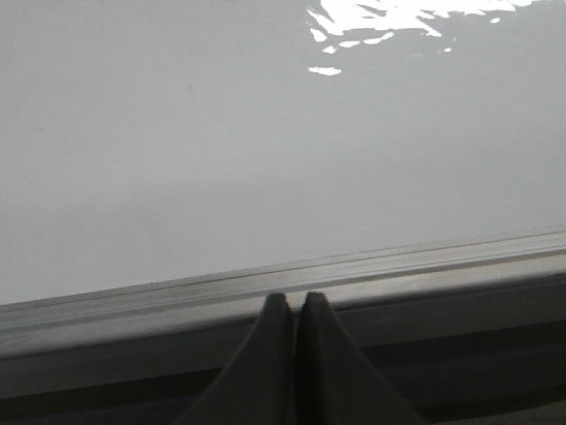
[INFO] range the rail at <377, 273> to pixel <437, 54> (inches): 3.5
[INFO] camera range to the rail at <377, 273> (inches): 7.5
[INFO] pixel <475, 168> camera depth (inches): 7.6
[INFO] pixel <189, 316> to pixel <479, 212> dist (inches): 4.5
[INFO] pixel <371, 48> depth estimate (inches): 7.9
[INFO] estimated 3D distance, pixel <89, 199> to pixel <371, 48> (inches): 5.0
